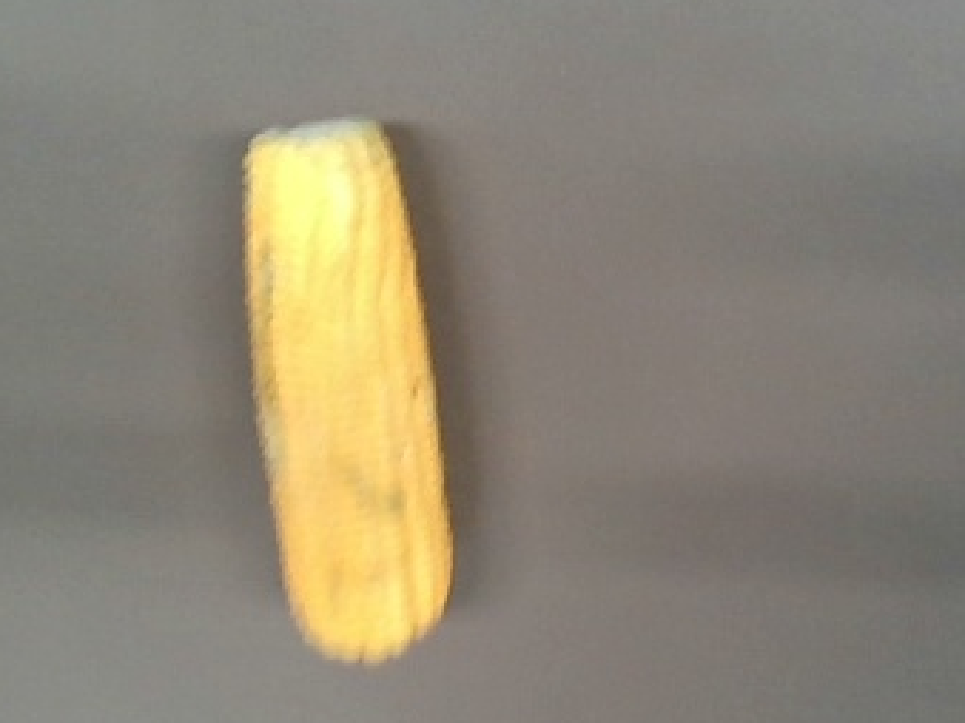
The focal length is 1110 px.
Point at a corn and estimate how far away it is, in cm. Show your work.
Pixel: (348, 417)
Edges: (311, 127), (377, 661)
Size in the image = sqrt((377 - 311)^2 + (661 - 127)^2) = 538 px
Real size ≈ 15.3 cm
Depth = focal length * real size / size in the image = 1110 * 15.3 / 538 = 31.6 cm
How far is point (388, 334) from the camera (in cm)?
29.1
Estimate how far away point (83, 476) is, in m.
0.363
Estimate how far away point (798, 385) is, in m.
0.341
